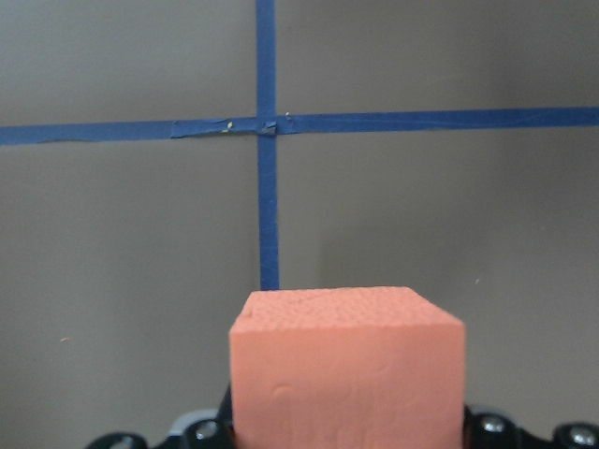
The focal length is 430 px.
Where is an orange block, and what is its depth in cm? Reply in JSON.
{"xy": [340, 369], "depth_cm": 10.9}
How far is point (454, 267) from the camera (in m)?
0.230
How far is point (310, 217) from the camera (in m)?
0.231
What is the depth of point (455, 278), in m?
0.230
